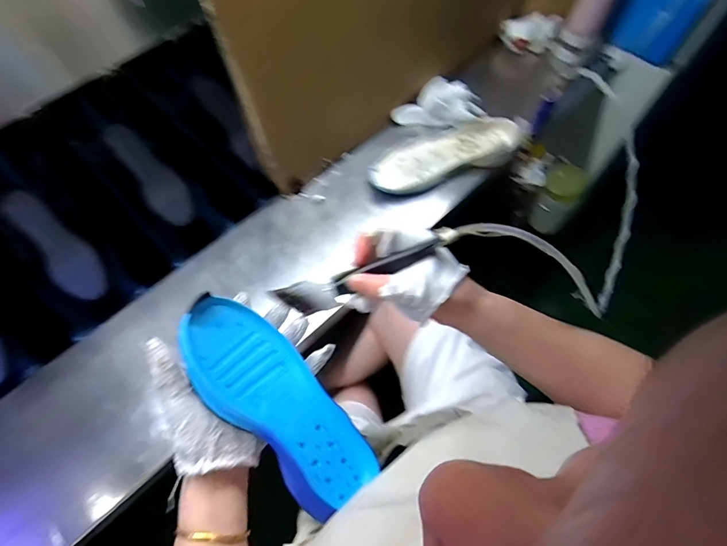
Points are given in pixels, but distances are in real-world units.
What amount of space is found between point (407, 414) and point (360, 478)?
24.6 cm

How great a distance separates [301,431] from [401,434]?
0.515 feet

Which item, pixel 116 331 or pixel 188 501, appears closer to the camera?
pixel 188 501

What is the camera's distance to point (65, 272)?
70.5 cm

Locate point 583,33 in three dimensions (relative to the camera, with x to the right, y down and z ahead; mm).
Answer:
(471, -514, 854)

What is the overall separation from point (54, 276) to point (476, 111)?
81.4 cm

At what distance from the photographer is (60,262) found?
0.707 m

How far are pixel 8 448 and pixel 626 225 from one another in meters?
0.927

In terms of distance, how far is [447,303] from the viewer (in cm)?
32.8

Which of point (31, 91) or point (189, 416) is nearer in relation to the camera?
point (189, 416)

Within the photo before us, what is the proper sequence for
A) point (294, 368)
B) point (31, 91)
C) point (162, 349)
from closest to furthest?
point (162, 349), point (294, 368), point (31, 91)

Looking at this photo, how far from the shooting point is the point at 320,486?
1.185 feet

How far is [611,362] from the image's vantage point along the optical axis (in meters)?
0.357

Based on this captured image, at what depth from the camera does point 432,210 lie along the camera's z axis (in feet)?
2.322

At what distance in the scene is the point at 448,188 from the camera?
72.8 centimetres

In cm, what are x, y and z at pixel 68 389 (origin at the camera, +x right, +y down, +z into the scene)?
(-45.1, 17.8, 60.9)

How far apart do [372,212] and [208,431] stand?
474 mm

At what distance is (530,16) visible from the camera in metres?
0.900

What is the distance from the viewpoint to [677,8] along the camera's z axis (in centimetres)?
74.8

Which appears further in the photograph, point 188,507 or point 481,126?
point 481,126

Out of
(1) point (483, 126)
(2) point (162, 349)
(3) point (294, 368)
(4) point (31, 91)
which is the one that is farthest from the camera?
(1) point (483, 126)

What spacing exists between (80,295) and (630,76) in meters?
1.214

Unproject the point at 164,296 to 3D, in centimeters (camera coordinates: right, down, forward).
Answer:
(-32.6, 3.9, 65.4)
